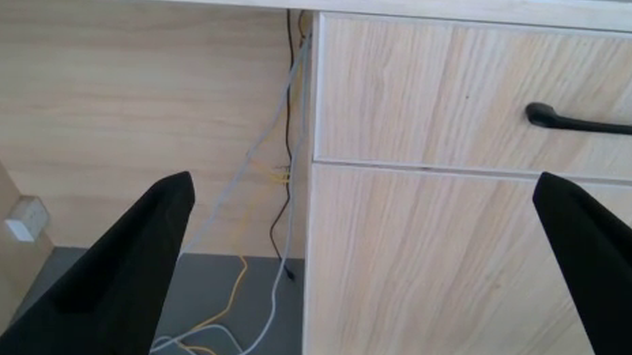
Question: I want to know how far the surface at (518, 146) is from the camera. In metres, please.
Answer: around 0.364m

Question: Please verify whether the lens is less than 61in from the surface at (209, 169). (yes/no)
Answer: yes

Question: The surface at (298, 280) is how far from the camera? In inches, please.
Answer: around 48.0in

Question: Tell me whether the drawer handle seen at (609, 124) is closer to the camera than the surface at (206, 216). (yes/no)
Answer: yes

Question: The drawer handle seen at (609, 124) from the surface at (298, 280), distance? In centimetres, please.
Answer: around 97.9cm

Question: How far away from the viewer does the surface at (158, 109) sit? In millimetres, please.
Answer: around 963mm

